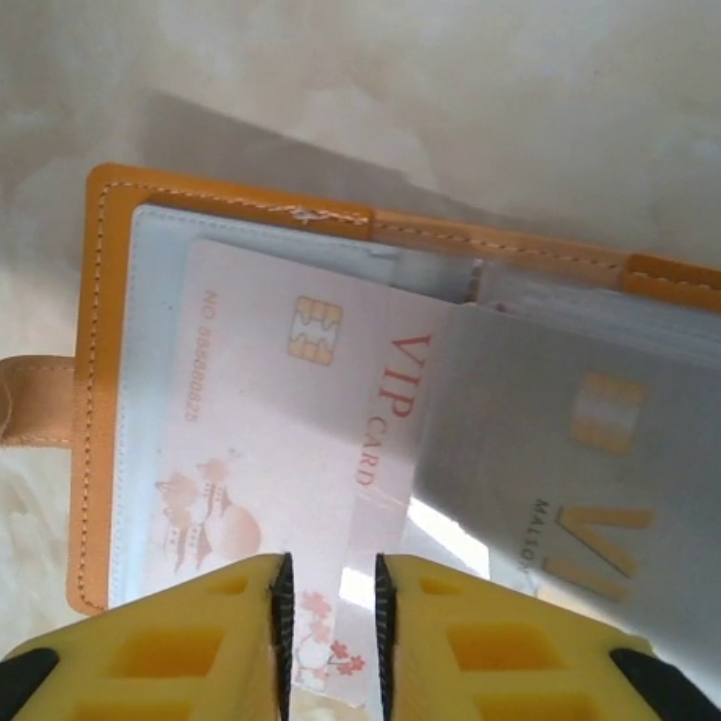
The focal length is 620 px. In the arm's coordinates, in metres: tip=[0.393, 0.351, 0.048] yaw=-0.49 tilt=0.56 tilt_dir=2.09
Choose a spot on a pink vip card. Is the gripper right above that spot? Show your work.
Pink vip card: pixel (253, 424)
Going straight down, the gripper lands at: (390, 527)
Offset right in the picture ≈ -0.027 m
Offset up in the picture ≈ 0.016 m
Picture right, in the arm's axes = (cos(yaw), sin(yaw)) = (cos(-0.49), sin(-0.49)) = (0.882, -0.471)
Picture up, in the arm's axes = (-sin(yaw), cos(yaw)) = (0.471, 0.882)
Move = offset right × picture right + offset up × picture up = -0.027 × (0.882, -0.471) + 0.016 × (0.471, 0.882) = (-0.016, 0.027) m
Goal = tip + move = (0.393, 0.351) + (-0.016, 0.027) = (0.377, 0.378) m
Distance to move = √((-0.016)² + 0.027²) = 0.031 m
Lined up (within 0.02 m)? 0.031 ≥ 0.02, so no
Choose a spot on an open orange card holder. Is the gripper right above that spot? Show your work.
Open orange card holder: pixel (102, 360)
Going straight down, the gripper lands at: (390, 527)
Offset right in the picture ≈ -0.061 m
Offset up in the picture ≈ 0.027 m
Picture right, in the arm's axes = (cos(yaw), sin(yaw)) = (cos(-0.49), sin(-0.49)) = (0.882, -0.471)
Picture up, in the arm's axes = (-sin(yaw), cos(yaw)) = (0.471, 0.882)
Move = offset right × picture right + offset up × picture up = -0.061 × (0.882, -0.471) + 0.027 × (0.471, 0.882) = (-0.041, 0.053) m
Goal = tip + move = (0.393, 0.351) + (-0.041, 0.053) = (0.352, 0.404) m
Distance to move = √((-0.041)² + 0.053²) = 0.067 m
Lined up (within 0.02 m)? 0.067 ≥ 0.02, so no
